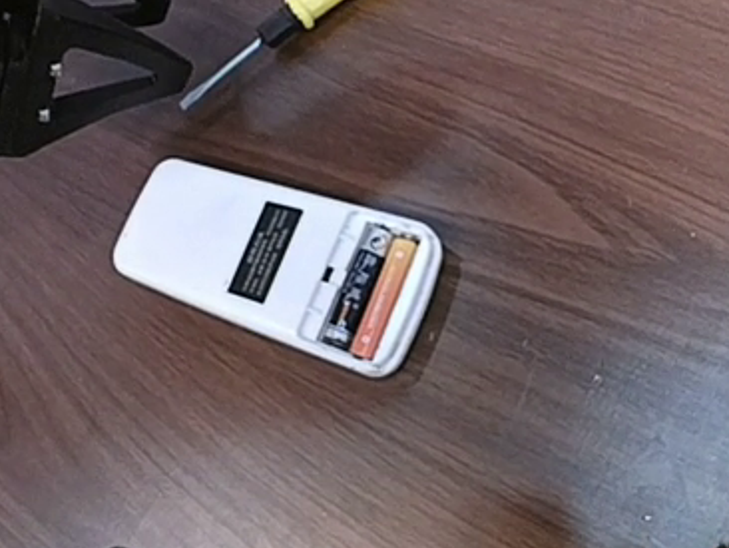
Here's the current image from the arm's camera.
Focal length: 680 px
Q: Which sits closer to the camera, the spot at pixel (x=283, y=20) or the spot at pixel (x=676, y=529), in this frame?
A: The nearer one is the spot at pixel (x=676, y=529).
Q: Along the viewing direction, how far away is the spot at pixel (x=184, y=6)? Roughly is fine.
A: It's roughly 34cm from the lens.
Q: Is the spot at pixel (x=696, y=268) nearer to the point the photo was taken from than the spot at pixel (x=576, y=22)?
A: yes
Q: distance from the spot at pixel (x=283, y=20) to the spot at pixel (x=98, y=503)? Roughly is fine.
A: Just about 22cm.
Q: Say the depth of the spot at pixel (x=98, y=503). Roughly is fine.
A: 25cm or so.
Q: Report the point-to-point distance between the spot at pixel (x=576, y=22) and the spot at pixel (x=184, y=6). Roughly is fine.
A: It comes to 21cm.
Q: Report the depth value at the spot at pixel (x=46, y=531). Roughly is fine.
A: It's about 26cm away.
